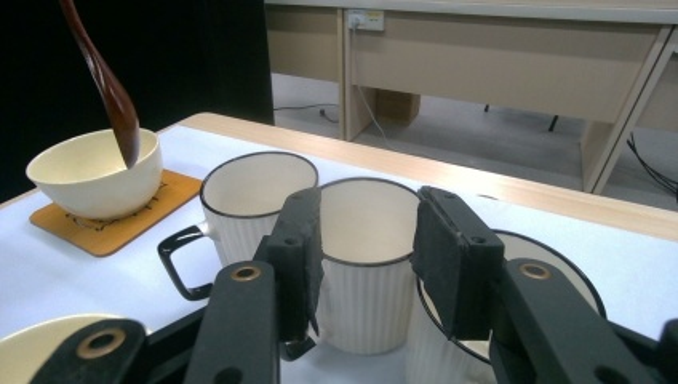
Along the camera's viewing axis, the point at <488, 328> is 0.08 metres out.
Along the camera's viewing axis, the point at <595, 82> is 1.31 metres out.
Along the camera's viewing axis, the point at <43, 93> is 0.85 metres out.
